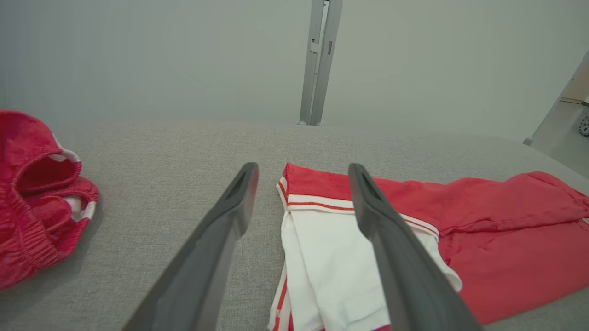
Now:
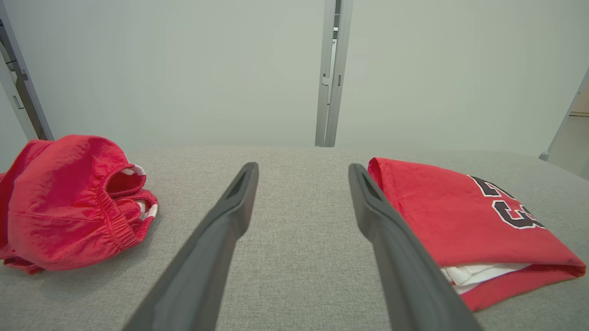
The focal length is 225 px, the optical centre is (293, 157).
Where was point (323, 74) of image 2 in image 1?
[311, 40]
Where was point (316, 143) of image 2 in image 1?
[301, 117]
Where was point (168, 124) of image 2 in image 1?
[130, 90]
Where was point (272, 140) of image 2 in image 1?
[252, 113]
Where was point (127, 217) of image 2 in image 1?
[46, 224]
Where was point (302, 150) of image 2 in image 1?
[284, 129]
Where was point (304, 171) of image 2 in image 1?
[286, 156]
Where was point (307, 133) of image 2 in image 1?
[291, 106]
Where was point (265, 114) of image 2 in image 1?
[244, 83]
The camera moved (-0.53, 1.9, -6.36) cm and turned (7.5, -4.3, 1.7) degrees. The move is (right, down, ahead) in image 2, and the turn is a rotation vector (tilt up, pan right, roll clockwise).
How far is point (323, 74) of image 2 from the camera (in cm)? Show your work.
Match in image 1: (311, 40)
Lens distortion: small
With the camera's turn undone = (311, 40) rotated by (-7.5, 4.3, -1.7) degrees = (324, 74)
Shift in x = 324 - 323 = 1 px, too small to triangulate
Depth by eye ≈ 75.8 cm
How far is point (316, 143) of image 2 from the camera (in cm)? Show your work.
Match in image 1: (301, 117)
Lens distortion: small
With the camera's turn undone = (301, 117) rotated by (-7.5, 4.3, -1.7) degrees = (317, 146)
Shift in y = 146 - 143 = 3 px, too small to triangulate
Depth by eye ≈ 86.9 cm
